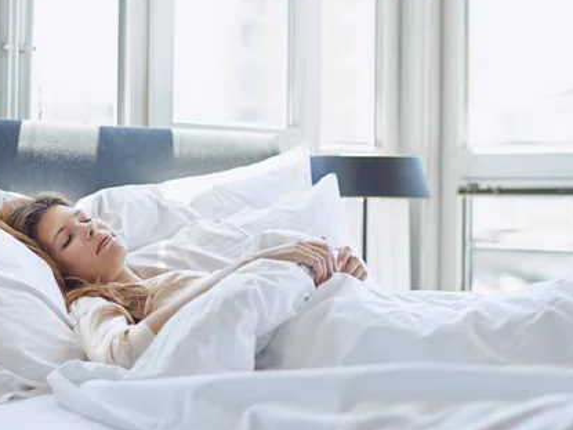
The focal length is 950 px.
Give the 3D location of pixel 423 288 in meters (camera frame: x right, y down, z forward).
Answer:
(0.58, 0.31, 4.03)

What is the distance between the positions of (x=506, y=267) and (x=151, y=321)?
8.35 ft

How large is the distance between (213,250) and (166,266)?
0.48 feet

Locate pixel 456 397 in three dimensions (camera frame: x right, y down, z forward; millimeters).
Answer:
(221, 238, 1247)

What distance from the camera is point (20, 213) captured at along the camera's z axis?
2.01 m

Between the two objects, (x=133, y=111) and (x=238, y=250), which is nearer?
(x=238, y=250)

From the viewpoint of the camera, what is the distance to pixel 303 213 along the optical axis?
2.48m

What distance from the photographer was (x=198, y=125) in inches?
131

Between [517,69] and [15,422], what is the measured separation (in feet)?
9.76

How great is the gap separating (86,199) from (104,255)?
1.36 feet

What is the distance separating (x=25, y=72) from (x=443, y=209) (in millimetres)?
1944

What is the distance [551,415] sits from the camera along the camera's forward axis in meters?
1.14

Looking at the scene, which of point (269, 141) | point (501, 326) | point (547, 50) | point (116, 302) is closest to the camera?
point (501, 326)

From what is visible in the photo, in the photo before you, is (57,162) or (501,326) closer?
(501,326)

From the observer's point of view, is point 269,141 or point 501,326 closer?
point 501,326

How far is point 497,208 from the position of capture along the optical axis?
3934mm

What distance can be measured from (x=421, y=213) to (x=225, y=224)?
1780mm

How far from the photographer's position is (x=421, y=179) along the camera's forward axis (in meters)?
3.27

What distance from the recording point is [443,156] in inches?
160

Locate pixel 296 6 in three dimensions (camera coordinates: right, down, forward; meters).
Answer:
(0.04, -0.81, 3.69)

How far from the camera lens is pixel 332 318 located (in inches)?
61.1

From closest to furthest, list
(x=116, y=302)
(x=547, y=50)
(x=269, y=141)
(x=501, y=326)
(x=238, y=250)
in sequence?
(x=501, y=326), (x=116, y=302), (x=238, y=250), (x=269, y=141), (x=547, y=50)

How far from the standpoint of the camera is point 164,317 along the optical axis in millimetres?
1658
